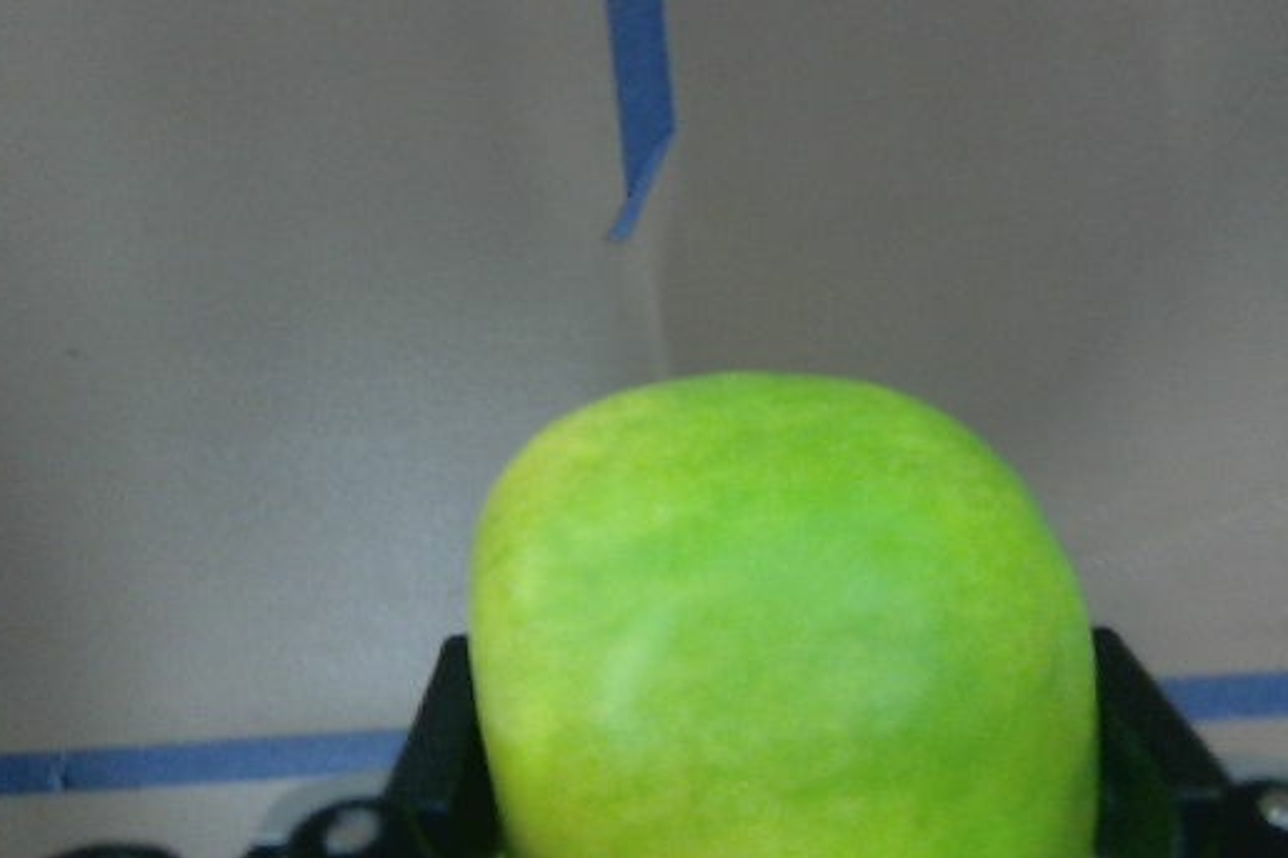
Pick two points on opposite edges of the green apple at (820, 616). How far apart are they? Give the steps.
Actual span ≈ 9.6 cm
Opposite edges: (471, 616), (1086, 616)
Apparent span = 1086 - 471 = 615 px
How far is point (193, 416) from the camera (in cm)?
26.2
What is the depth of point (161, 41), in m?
0.247
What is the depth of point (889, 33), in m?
0.238
